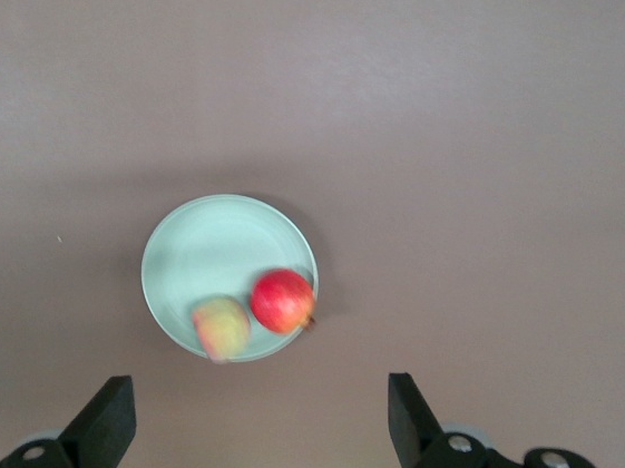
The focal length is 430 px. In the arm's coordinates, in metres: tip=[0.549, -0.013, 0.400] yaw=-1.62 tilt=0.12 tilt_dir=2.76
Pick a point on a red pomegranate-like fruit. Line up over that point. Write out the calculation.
Red pomegranate-like fruit: pixel (283, 298)
Where the gripper would land: (291, 198)
Error right in the image: about -0.008 m
Error up in the image: about -0.108 m
Image right, in the arm's axes = (cos(yaw), sin(yaw)) = (cos(-1.62), sin(-1.62)) = (-0.049, -0.999)
Image up, in the arm's axes = (-sin(yaw), cos(yaw)) = (0.999, -0.049)
Move = error right * image right + error up * image up = -0.008 * (-0.049, -0.999) + (-0.108) * (0.999, -0.049) = (-0.107, 0.013) m
Target = tip + move = (0.549, -0.013) + (-0.107, 0.013) = (0.442, 0.000) m
Distance to move = sqrt((-0.107)^2 + 0.013^2) = 0.108 m
Lined up to begin with (within 0.02 m)? 0.108 >= 0.02, so no
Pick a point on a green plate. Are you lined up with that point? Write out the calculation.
Green plate: pixel (212, 247)
Where the gripper would land: (291, 198)
Error right in the image: about -0.104 m
Error up in the image: about -0.064 m
Image right, in the arm's axes = (cos(yaw), sin(yaw)) = (cos(-1.62), sin(-1.62)) = (-0.049, -0.999)
Image up, in the arm's axes = (-sin(yaw), cos(yaw)) = (0.999, -0.049)
Move = error right * image right + error up * image up = -0.104 * (-0.049, -0.999) + (-0.064) * (0.999, -0.049) = (-0.059, 0.107) m
Target = tip + move = (0.549, -0.013) + (-0.059, 0.107) = (0.490, 0.094) m
Distance to move = sqrt((-0.059)^2 + 0.107^2) = 0.122 m
Lined up (within 0.02 m)? 0.122 >= 0.02, so no
